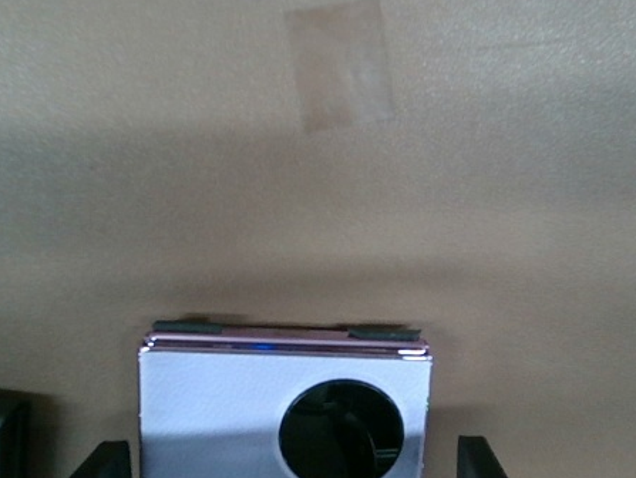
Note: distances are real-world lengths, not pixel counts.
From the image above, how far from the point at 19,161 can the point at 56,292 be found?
0.113ft

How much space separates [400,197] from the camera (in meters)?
0.143

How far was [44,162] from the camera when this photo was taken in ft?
0.452

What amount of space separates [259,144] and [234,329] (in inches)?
1.91

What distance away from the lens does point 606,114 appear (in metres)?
0.141

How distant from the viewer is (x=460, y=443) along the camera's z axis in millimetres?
143

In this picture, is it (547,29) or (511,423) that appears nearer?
(547,29)

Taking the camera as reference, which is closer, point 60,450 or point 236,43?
point 236,43

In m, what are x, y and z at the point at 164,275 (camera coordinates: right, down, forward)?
(-0.040, 0.010, 0.145)

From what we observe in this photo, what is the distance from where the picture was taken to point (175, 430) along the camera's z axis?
13.8cm

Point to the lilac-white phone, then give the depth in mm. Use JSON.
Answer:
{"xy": [286, 463], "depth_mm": 140}

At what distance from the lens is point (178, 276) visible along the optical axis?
0.145 meters

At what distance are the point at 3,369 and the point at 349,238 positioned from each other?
0.099 m

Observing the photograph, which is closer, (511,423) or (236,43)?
(236,43)

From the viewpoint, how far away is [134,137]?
0.137 metres

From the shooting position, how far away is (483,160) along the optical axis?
0.142m

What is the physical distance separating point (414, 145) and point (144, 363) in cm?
8.6

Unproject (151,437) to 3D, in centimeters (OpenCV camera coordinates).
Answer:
(-4.2, 5.0, 13.9)
